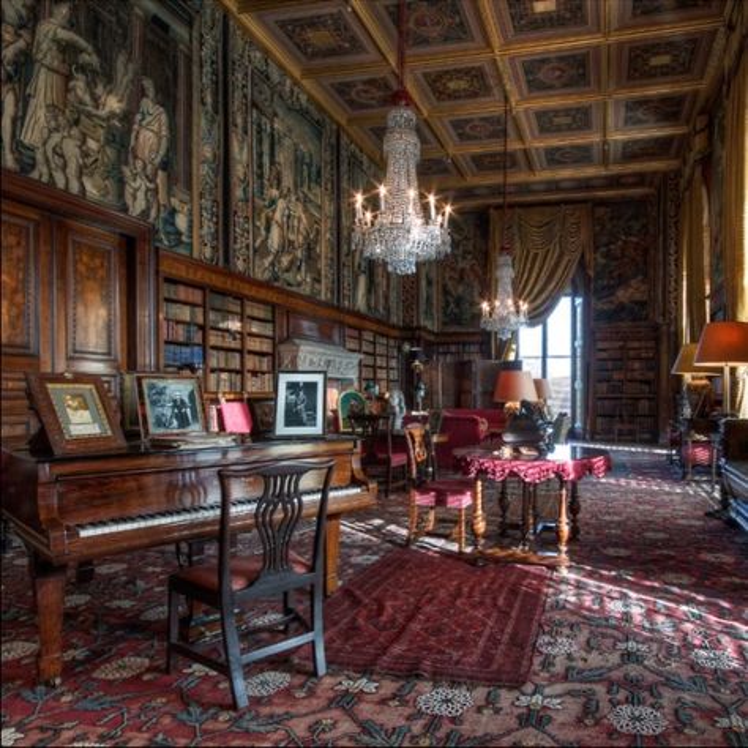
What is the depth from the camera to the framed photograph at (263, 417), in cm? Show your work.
Edge pixels: (261, 397), (261, 437)
Physical span across the line of sight ≈ 27.4 cm
Span in the image = 437 − 397 = 40 px
Focal length ≈ 660 px
Depth = focal length × physical span / span in the image = 660 × 27.4 / 40 = 452.1 cm
